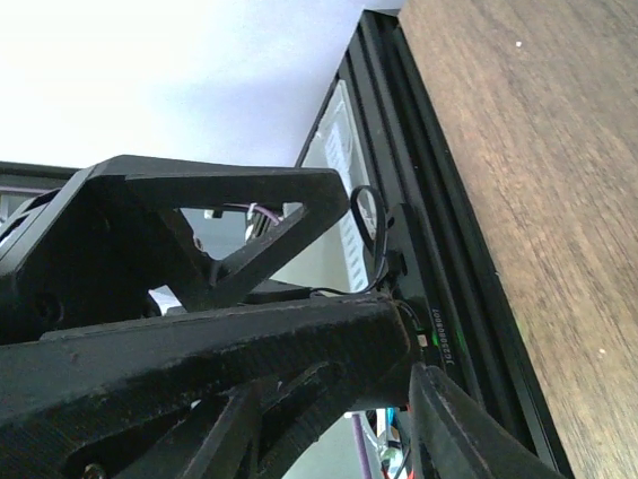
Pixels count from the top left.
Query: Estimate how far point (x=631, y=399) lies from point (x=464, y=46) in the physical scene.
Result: about 20.0 cm
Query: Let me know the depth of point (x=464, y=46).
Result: about 25.5 cm
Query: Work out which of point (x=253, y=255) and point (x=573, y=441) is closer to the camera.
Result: point (x=253, y=255)
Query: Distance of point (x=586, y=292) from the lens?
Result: about 17.6 cm
